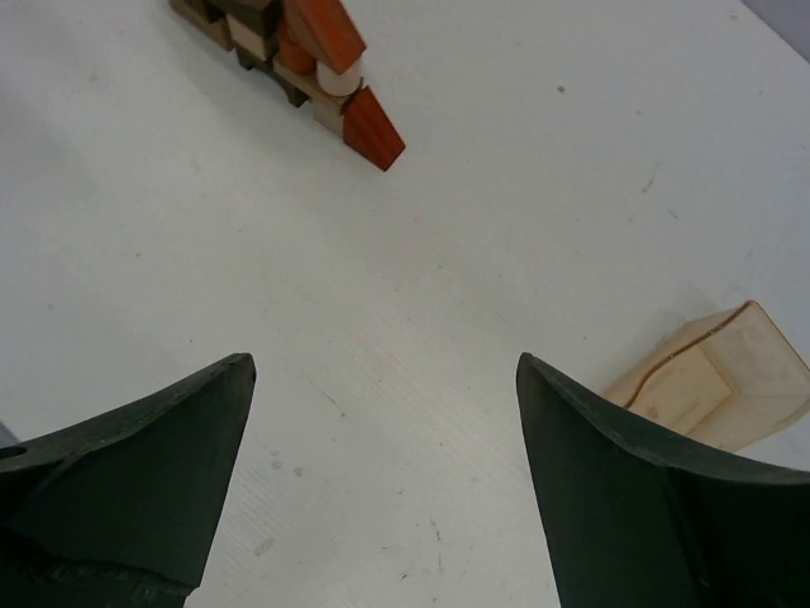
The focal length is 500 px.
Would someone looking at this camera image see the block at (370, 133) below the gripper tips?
No.
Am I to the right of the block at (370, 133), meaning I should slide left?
Yes.
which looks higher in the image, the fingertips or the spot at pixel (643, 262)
The spot at pixel (643, 262).
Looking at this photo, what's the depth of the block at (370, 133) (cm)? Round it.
37 cm.
